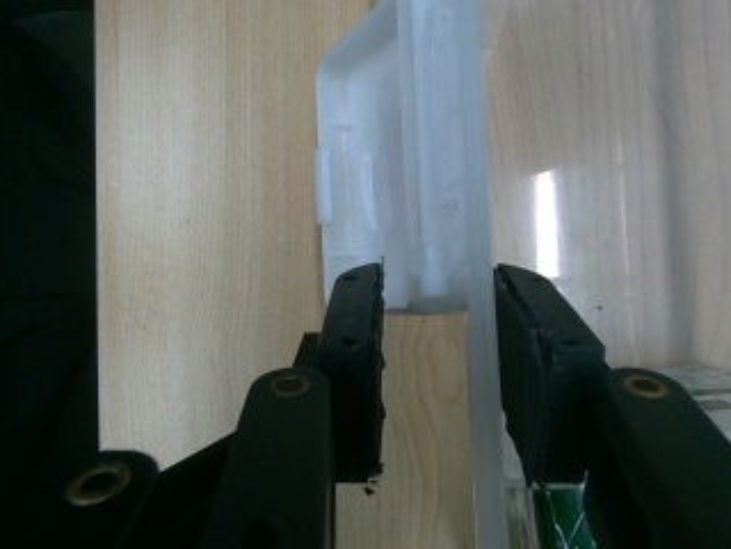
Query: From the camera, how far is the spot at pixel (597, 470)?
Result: 6.7 cm.
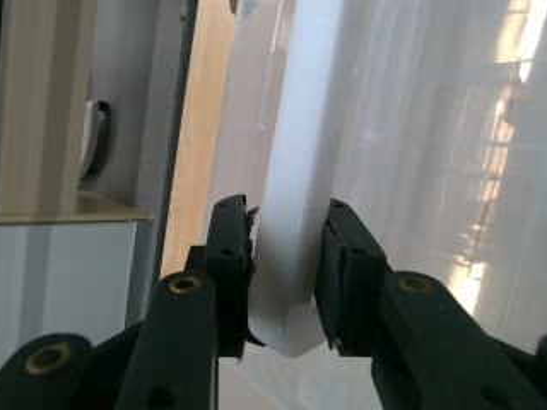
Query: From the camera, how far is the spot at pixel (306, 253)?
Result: 9.6 cm.
